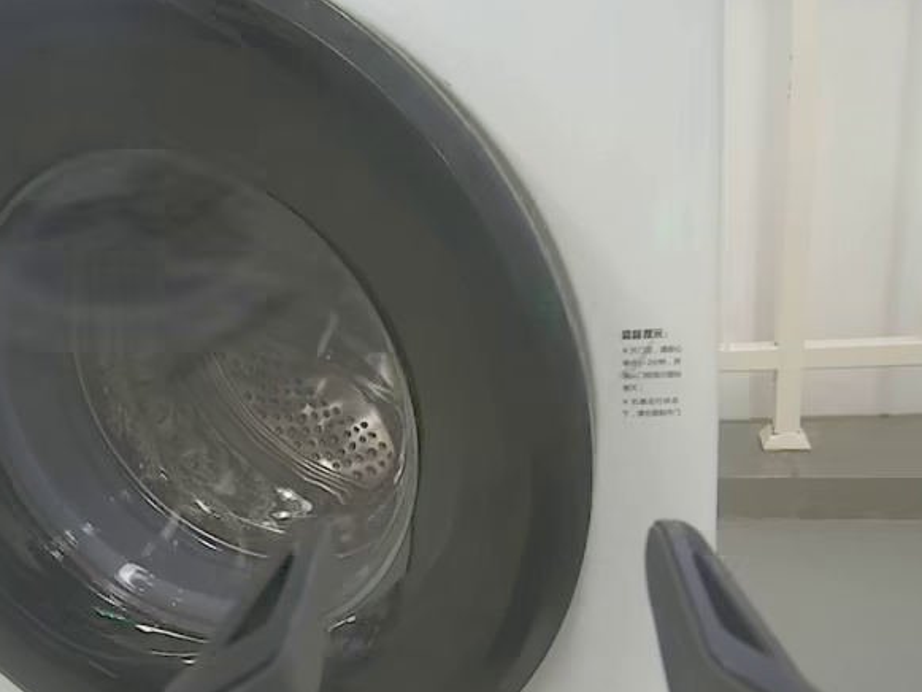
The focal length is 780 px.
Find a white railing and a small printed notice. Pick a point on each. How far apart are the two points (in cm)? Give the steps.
White railing: pixel (791, 354), depth: about 114.1 cm
Small printed notice: pixel (649, 349), depth: about 36.5 cm
Gap across the image: about 39.9 cm
Depth gap = 114.1 - 36.5 = 77.6 cm
Total distance = sqrt(gap across the image^2 + depth gap^2) = sqrt(39.9^2 + 77.6^2) = 87.3 cm
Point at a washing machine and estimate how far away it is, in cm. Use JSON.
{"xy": [211, 127], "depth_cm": 34.6}
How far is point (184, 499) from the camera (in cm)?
50.8
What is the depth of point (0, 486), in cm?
48.2
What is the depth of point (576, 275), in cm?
36.0
